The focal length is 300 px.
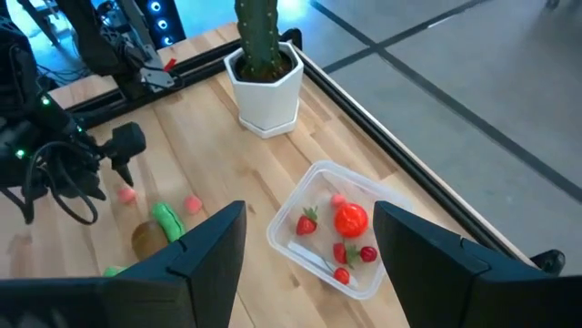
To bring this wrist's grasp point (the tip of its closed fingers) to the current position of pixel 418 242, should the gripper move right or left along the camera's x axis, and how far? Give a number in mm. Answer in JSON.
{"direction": "right", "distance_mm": 23}

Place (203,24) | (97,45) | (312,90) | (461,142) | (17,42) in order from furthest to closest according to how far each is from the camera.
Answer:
(203,24)
(461,142)
(312,90)
(97,45)
(17,42)

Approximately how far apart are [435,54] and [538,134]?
83.4 cm

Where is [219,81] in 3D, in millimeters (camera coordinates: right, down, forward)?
(-170, -196, 717)

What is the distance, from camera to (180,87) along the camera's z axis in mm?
706

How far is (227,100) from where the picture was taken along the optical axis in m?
0.68

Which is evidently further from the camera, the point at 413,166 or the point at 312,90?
the point at 312,90

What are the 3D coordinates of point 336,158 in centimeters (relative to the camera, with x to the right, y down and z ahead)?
(8.9, -0.7, 57.3)

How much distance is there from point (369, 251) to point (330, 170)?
0.454ft

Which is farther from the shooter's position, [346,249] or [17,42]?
[346,249]

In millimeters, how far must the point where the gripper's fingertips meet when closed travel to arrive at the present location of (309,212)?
374

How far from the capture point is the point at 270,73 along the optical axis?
0.52 metres

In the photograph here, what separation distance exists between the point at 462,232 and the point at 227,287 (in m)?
0.50

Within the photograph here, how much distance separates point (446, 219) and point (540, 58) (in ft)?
7.36

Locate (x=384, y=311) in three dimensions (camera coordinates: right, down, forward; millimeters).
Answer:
(133, 210, 417)

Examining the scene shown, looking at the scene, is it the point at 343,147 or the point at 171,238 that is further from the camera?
the point at 343,147

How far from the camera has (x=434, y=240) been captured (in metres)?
0.07

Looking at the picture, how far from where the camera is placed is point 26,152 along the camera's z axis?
0.35 m

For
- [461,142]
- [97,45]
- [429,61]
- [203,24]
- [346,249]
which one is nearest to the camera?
[346,249]

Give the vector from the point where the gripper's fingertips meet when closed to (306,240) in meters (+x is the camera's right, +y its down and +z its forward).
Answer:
(0.017, 0.108, 0.374)

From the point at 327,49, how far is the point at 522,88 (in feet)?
4.21

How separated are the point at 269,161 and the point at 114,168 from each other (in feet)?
0.87

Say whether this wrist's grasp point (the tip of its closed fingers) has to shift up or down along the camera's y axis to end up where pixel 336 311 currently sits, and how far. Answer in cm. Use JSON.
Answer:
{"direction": "down", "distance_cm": 19.3}

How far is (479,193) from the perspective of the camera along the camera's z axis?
1.46 metres

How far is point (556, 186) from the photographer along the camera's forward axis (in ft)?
4.79

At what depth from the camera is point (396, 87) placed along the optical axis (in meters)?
1.91

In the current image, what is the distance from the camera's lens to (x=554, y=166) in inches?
60.09
